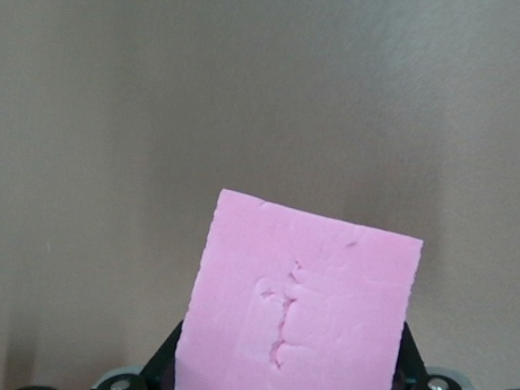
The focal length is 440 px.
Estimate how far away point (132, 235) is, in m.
0.225
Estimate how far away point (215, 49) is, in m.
0.234
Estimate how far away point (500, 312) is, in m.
0.203
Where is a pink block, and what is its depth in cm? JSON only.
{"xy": [289, 340], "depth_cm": 12.2}
